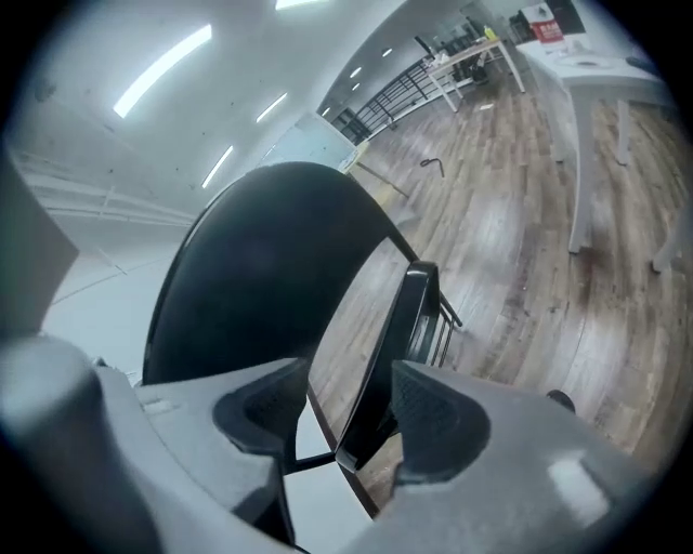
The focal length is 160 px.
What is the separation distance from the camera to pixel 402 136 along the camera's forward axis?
98.86 inches

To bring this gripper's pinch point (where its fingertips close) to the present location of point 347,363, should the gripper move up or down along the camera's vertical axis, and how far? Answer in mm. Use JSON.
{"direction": "down", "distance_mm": 586}

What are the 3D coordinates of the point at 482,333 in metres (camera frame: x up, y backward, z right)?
(-0.256, -0.622, 0.628)

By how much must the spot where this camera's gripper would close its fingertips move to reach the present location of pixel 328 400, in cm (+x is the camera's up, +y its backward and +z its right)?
(-89.2, -98.4, -15.3)

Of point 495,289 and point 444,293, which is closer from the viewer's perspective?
point 495,289

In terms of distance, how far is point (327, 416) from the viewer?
1012mm

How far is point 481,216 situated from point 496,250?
283 millimetres

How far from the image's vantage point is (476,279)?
0.745m

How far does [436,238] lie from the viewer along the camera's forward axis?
3.488 ft

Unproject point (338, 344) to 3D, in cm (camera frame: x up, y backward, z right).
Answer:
(-55.7, -133.4, -9.3)

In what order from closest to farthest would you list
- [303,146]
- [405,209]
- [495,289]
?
[495,289] → [405,209] → [303,146]

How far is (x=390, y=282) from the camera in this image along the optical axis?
1.229m

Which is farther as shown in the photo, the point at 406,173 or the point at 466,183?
the point at 406,173

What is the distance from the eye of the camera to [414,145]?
78.11 inches

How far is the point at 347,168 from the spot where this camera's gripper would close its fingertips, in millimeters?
1285

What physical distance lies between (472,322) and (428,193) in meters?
1.215

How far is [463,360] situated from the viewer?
24.87 inches

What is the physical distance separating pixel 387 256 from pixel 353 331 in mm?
697

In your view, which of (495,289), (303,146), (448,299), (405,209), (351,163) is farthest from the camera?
(303,146)

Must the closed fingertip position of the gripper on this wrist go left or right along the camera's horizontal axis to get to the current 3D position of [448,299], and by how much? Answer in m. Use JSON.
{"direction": "right", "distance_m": 0.565}

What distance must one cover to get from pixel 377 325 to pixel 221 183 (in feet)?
17.189

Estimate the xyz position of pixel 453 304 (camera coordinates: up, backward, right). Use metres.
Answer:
(-0.137, -0.797, 0.567)

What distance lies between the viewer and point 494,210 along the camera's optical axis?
0.782m

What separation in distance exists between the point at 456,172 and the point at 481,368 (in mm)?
1528

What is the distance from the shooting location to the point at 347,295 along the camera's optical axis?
157.7 cm

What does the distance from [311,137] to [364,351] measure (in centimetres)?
602.0

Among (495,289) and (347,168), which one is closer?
(495,289)
